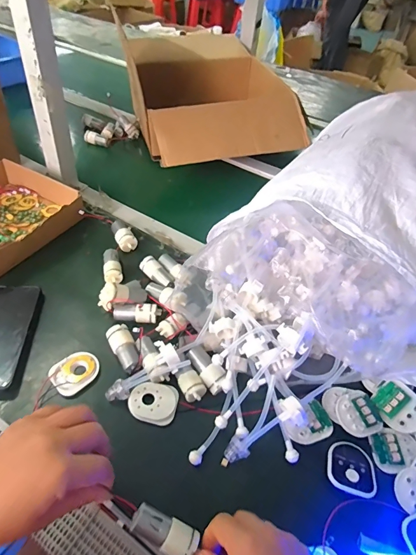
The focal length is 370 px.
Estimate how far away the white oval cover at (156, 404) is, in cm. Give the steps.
Endpoints: (127, 404), (178, 404)
Real size ≈ 6.1 cm
Apparent size = 178 − 127 = 51 px
Depth = focal length × real size ÷ apparent size = 370 × 6.1 ÷ 51 = 44.3 cm
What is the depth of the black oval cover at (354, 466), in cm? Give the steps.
Endpoints: (352, 442), (352, 495)
Real size ≈ 5.7 cm
Apparent size = 495 − 442 = 53 px
Depth = focal length × real size ÷ apparent size = 370 × 5.7 ÷ 53 = 39.8 cm
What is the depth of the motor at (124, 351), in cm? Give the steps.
Endpoints: (113, 325), (135, 369)
Real size ≈ 6.4 cm
Apparent size = √((135 − 113)² + (369 − 325)²) = 49 px
Depth = focal length × real size ÷ apparent size = 370 × 6.4 ÷ 49 = 48.3 cm
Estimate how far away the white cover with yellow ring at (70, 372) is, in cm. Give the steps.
Endpoints: (54, 387), (96, 357)
Real size ≈ 6.5 cm
Apparent size = √((96 − 54)² + (387 − 357)²) = 52 px
Depth = focal length × real size ÷ apparent size = 370 × 6.5 ÷ 52 = 46.2 cm
